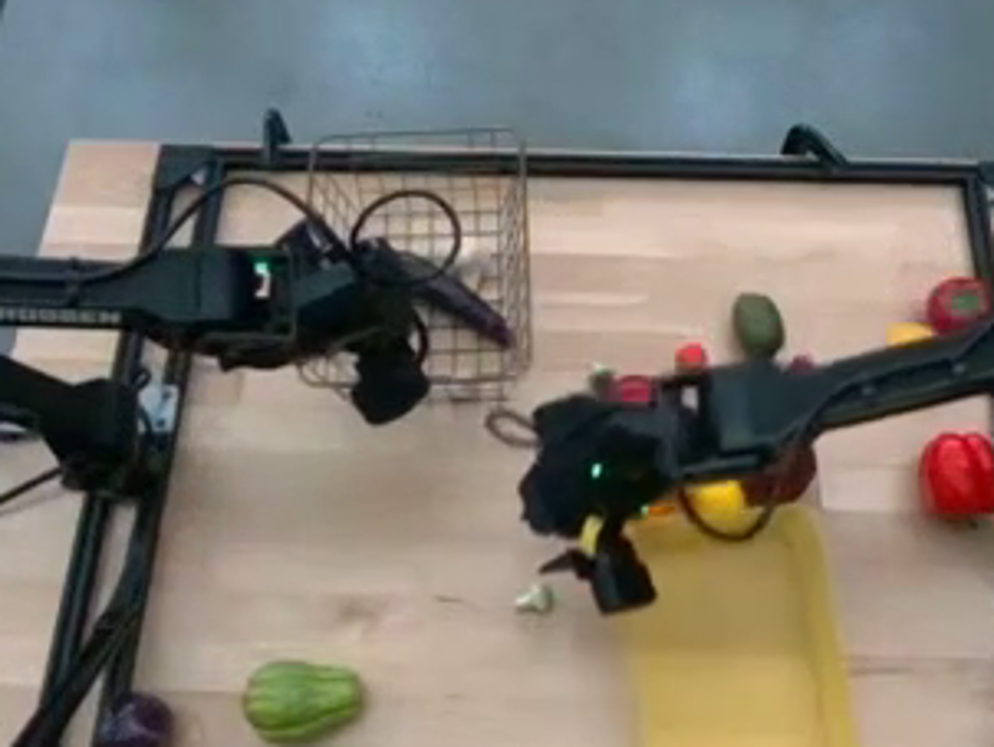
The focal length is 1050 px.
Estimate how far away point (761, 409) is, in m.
0.729
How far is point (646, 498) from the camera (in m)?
0.808
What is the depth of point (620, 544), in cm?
84.4
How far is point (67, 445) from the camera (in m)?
0.901
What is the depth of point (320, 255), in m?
0.896
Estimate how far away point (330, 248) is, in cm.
89.8
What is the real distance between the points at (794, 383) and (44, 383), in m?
0.608
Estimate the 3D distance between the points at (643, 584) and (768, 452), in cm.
16.9
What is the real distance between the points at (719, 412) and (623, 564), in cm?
16.5
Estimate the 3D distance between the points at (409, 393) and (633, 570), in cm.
23.7
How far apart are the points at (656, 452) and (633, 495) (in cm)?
6.7
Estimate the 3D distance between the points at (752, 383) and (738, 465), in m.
0.058
